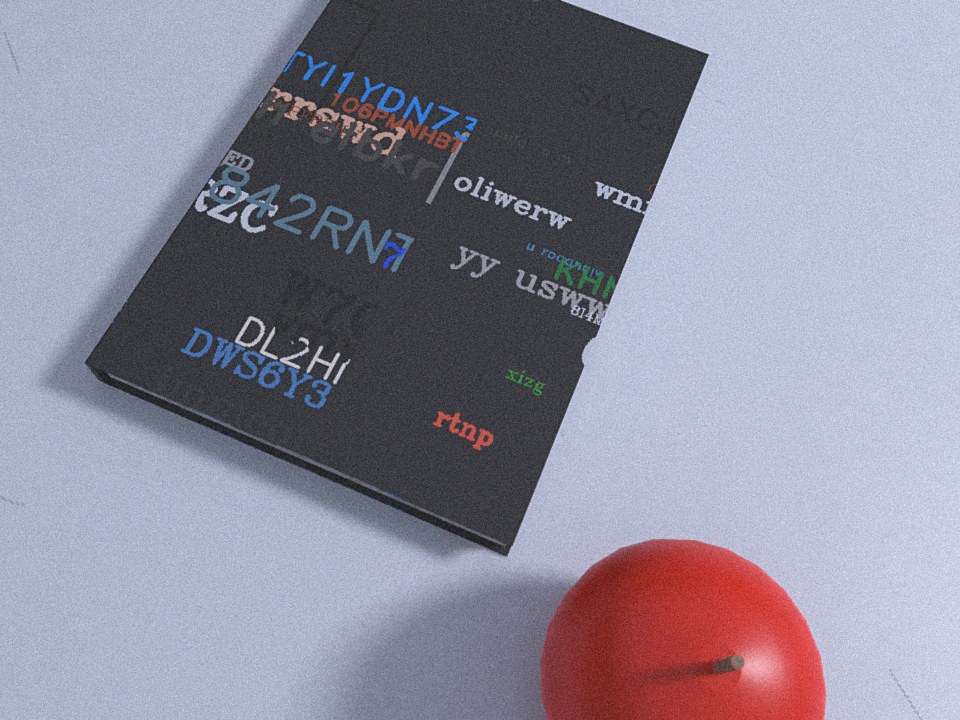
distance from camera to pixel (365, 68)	27.2 cm
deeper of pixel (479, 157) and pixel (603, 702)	pixel (479, 157)
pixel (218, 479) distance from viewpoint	22.9 cm
